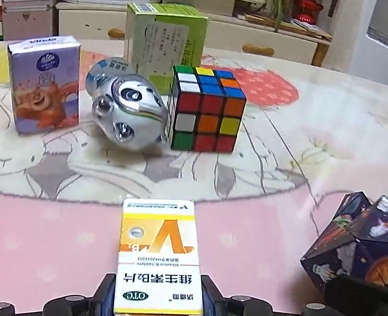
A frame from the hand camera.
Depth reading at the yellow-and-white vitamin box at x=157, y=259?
0.129m
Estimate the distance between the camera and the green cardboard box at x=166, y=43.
0.286m
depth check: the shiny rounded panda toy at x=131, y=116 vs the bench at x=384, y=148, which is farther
The bench
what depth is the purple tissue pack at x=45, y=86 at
0.223m
